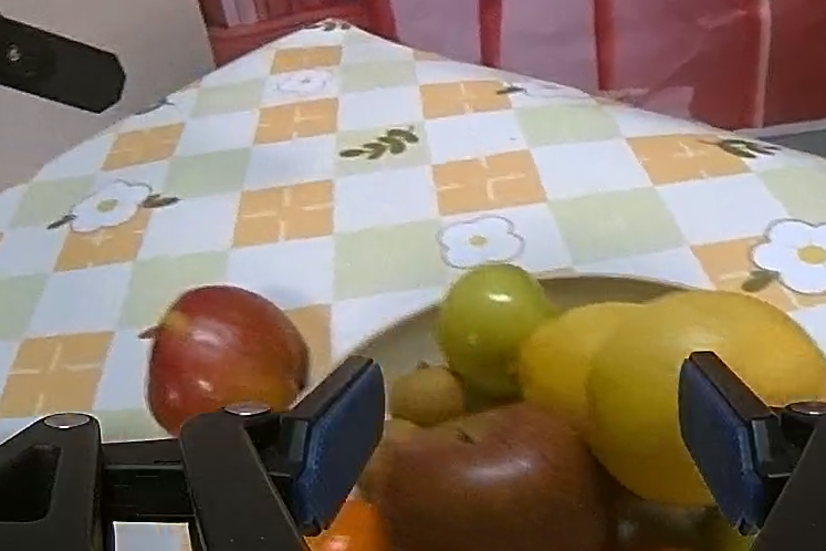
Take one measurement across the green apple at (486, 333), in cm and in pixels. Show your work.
Physical span ≈ 4.5 cm
Endpoints: (465, 382), (516, 267)
Span in pixels = sqrt((516 - 465)^2 + (382 - 267)^2) = 126 px
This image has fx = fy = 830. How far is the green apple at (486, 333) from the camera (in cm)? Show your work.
Depth = focal length * physical span / span in pixels = 830 * 4.5 / 126 = 29.6 cm
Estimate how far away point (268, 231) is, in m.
0.421
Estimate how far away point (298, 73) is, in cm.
59.8
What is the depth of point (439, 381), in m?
0.285
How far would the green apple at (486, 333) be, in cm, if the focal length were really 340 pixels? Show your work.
Depth = focal length * physical span / span in pixels = 340 * 4.5 / 126 = 12.1 cm
